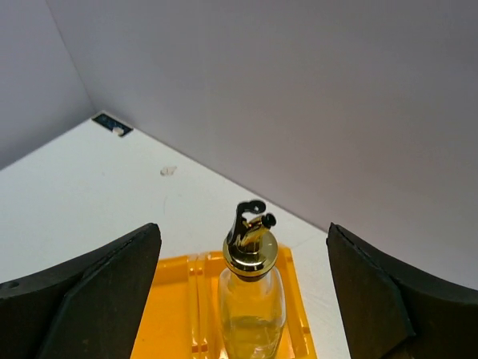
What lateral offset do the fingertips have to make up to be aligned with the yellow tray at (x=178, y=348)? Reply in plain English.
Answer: From here, 3.6 inches to the left.
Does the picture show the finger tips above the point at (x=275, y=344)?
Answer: Yes.
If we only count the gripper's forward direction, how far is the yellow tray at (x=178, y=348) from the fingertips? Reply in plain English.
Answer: Still 0.8 inches.
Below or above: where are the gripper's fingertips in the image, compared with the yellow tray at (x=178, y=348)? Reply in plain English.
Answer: The gripper's fingertips appear above the yellow tray at (x=178, y=348) in the image.
